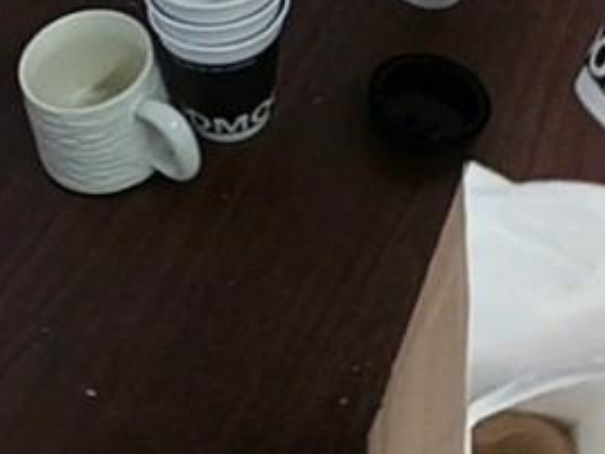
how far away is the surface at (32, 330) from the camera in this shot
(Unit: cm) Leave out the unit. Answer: 46.0
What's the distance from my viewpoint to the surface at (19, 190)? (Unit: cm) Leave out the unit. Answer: 51.5
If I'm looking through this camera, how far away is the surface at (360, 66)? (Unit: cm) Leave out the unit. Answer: 57.7
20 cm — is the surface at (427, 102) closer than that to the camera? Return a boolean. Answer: False
